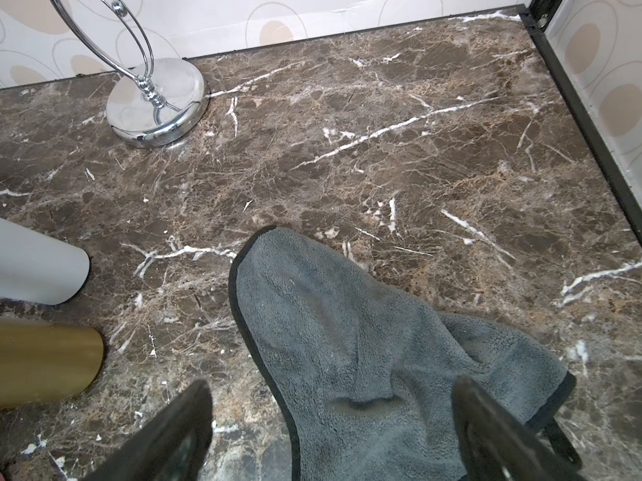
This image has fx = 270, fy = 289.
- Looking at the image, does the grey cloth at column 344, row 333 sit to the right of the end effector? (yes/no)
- Yes
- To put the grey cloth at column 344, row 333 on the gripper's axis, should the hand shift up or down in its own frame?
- Down
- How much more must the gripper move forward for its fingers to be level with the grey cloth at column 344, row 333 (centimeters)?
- About 12.2 cm
